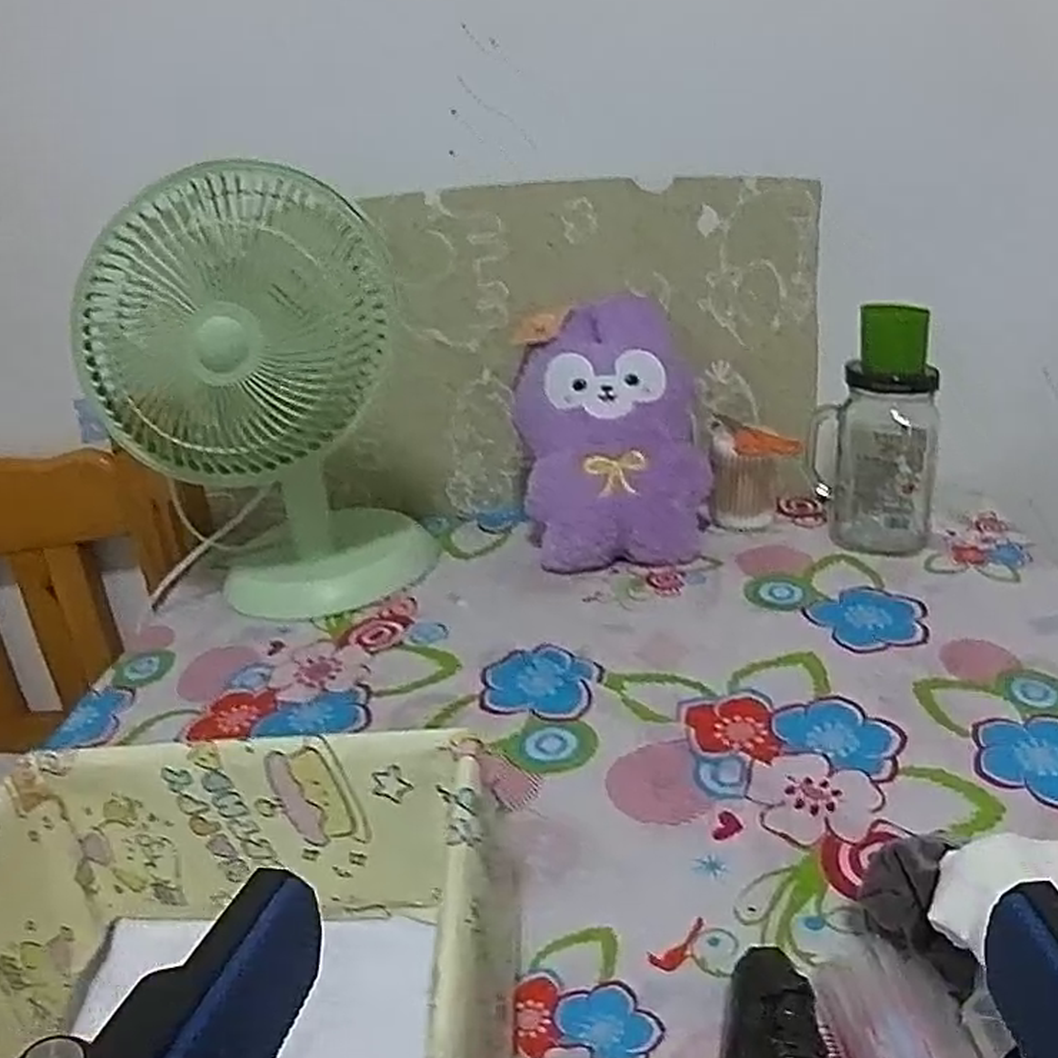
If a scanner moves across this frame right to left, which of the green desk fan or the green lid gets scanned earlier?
the green lid
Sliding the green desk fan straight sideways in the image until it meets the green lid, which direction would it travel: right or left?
right
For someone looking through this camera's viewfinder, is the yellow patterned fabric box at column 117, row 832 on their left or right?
left
